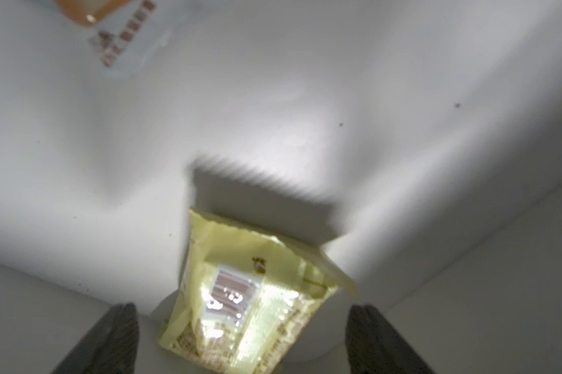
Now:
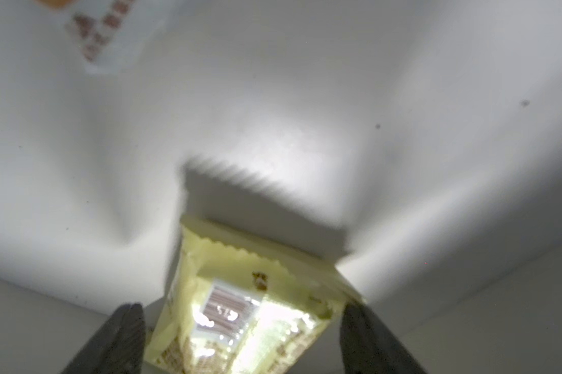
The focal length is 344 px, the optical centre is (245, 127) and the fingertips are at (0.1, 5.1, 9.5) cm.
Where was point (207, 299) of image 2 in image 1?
[214, 282]
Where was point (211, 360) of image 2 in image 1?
[220, 341]
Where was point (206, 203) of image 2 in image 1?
[211, 197]
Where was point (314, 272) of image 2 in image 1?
[305, 256]
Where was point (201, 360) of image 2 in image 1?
[211, 341]
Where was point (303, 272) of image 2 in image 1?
[296, 251]
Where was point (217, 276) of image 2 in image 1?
[221, 261]
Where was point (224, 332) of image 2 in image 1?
[231, 313]
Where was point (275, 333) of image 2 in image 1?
[275, 312]
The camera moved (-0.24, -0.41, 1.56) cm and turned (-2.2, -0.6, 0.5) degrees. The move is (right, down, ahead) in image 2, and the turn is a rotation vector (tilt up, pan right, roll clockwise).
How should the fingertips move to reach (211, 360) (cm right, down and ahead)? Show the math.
Same point in image 1: (220, 341)
Lens distortion: small
Without the rotation = (220, 341) rotated by (2.2, 0.6, -0.5) degrees = (226, 323)
Parallax in y = 323 - 360 = -37 px
Pixels from centre = 323 - 127 = 196 px
Depth = (focal length * move down - pixels from centre * move ahead) / parallax = (344 * (-0.41) - 196 * 1.56) / (-37) = (-141.04 - 305.76) / (-37) = -446.8 / (-37) = 12.1 cm
Right of the camera ~ -1.2 cm
Down from the camera ~ 7.7 cm
Offset = (right, down, depth) - fingertips = (-1.2, 7.7, 12.1) - (0.1, 5.1, 9.5) = (-1.3, 2.6, 2.6) cm
Would the fingertips close on that exact spot? no
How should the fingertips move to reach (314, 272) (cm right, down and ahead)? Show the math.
Same point in image 1: (305, 256)
Lens distortion: small
Without the rotation = (305, 256) rotated by (2.2, 0.6, -0.5) degrees = (309, 241)
Parallax in y = 241 - 272 = -31 px
Pixels from centre = 241 - 127 = 114 px
Depth = (focal length * move down - pixels from centre * move ahead) / parallax = (344 * (-0.41) - 114 * 1.56) / (-31) = (-141.04 - 177.84) / (-31) = -318.88 / (-31) = 10.3 cm
Right of the camera ~ 2.1 cm
Down from the camera ~ 4.1 cm
Offset = (right, down, depth) - fingertips = (2.1, 4.1, 10.3) - (0.1, 5.1, 9.5) = (2.0, -1.0, 0.8) cm
Would the fingertips close on that exact spot? maybe
